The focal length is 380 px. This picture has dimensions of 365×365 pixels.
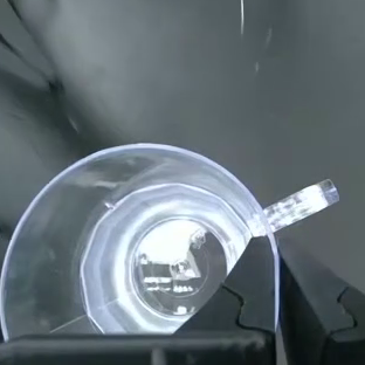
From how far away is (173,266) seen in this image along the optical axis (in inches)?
5.79

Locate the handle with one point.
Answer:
(297, 206)

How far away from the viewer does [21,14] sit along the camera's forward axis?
0.369 m

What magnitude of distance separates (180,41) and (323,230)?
20.0 centimetres

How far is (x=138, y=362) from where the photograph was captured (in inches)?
1.42

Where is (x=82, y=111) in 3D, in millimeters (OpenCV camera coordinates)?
(-81, -59, 332)

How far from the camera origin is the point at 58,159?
32.4 cm

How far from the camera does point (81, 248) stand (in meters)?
0.135

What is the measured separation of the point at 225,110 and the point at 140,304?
203 mm

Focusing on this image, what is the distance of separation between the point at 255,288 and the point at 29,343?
45 millimetres

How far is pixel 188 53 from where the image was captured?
331 mm

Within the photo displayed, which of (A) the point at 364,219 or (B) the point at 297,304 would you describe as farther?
(A) the point at 364,219

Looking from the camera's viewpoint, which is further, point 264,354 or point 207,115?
point 207,115

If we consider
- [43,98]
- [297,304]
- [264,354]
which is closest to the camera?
[264,354]

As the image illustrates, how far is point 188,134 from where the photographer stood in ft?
1.020

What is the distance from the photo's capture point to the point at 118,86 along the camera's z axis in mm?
333

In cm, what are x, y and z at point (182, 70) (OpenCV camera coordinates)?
(0.2, -9.5, 32.7)

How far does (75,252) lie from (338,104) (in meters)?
0.245
